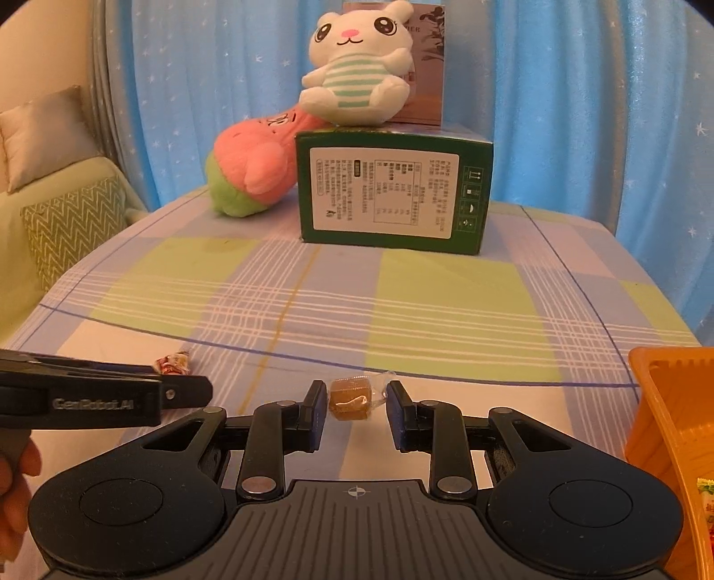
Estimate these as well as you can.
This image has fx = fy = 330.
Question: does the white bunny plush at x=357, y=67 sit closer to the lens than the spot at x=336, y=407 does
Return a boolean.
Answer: False

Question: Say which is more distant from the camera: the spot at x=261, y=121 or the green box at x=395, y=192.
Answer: The spot at x=261, y=121.

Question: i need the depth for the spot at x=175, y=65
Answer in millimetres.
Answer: Roughly 749 mm.

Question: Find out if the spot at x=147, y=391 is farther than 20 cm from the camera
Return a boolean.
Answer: False

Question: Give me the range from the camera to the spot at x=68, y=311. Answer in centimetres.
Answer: Roughly 28.2 cm.

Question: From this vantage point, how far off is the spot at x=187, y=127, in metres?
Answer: Roughly 0.883 m.

